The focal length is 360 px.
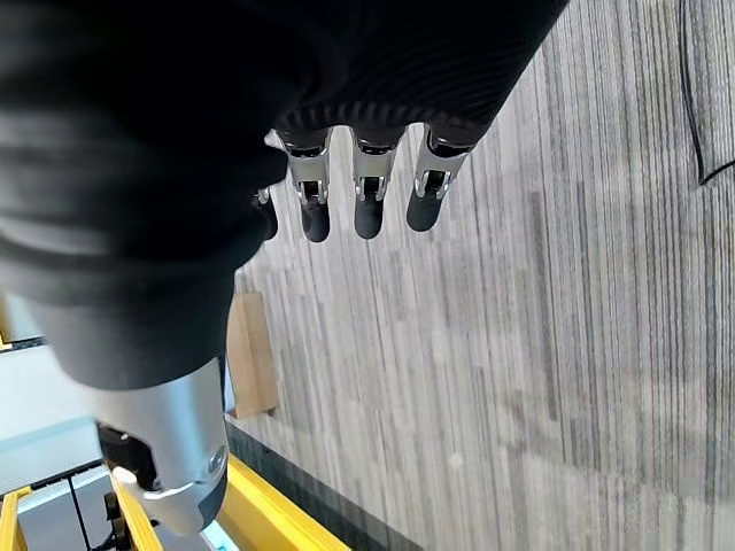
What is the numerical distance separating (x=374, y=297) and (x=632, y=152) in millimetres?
463

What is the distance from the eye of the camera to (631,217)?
0.420 meters

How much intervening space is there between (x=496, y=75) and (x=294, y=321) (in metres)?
0.923

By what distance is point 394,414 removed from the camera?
0.787 metres

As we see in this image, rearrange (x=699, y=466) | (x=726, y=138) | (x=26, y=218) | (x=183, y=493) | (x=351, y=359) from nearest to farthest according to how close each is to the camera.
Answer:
1. (x=26, y=218)
2. (x=183, y=493)
3. (x=726, y=138)
4. (x=699, y=466)
5. (x=351, y=359)

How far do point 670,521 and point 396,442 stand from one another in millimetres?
461

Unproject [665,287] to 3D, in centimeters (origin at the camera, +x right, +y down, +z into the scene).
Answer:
(35.9, -0.6, 41.3)

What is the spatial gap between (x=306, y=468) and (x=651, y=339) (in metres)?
0.957

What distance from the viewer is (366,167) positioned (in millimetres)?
152

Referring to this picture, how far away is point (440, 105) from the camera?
75 mm

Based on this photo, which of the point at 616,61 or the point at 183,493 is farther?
the point at 616,61

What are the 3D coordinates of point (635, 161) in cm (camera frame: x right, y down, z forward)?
(31.9, -14.7, 40.6)

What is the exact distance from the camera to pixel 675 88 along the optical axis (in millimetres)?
369

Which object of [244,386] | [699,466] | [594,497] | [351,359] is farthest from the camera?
[244,386]

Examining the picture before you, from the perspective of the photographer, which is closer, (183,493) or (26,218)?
(26,218)

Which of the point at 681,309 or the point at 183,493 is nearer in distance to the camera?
the point at 183,493

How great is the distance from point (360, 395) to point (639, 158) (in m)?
0.663

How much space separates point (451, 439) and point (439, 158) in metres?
0.665

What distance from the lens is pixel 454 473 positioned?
2.314 ft

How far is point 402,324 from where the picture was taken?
0.710 meters

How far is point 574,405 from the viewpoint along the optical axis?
514mm

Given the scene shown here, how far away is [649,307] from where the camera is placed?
42.8 centimetres

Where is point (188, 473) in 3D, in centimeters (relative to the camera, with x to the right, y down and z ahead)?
(-3.4, 3.8, 7.6)
